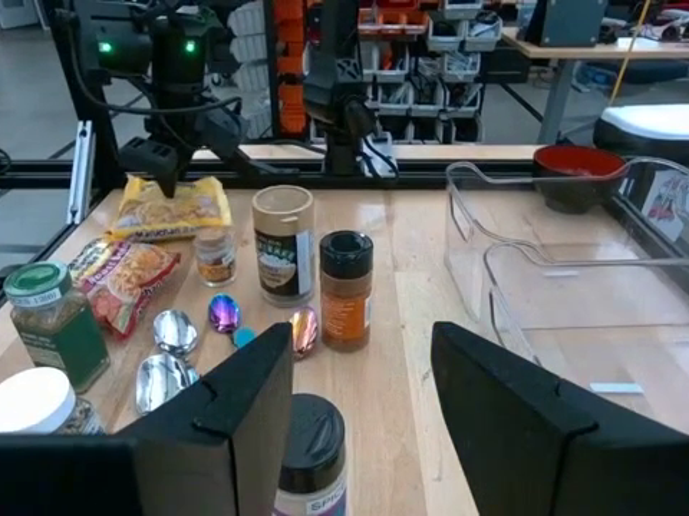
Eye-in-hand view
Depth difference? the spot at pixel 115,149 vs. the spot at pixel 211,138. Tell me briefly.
Roughly 15.5 cm.

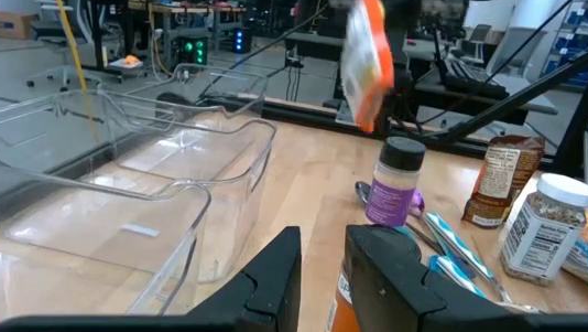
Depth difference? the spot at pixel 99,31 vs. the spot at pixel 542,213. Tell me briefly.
Roughly 330.3 cm.

